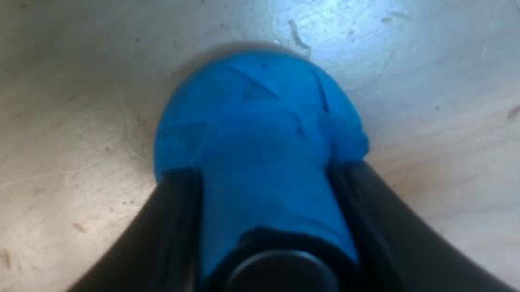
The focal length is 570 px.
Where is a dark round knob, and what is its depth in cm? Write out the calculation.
Location: (281, 273)
Edge pixels: (232, 272), (331, 272)
Apparent size = 331 − 232 = 99 px
Physical size ≈ 1.4 cm
Depth = focal length × physical size ÷ apparent size = 570 × 1.4 ÷ 99 = 8.1 cm
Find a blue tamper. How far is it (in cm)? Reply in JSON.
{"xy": [257, 122], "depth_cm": 11.5}
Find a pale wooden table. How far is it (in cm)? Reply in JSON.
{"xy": [71, 28], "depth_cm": 13.6}
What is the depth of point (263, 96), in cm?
12.3
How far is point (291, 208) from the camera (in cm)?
8.7
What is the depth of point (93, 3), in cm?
13.5
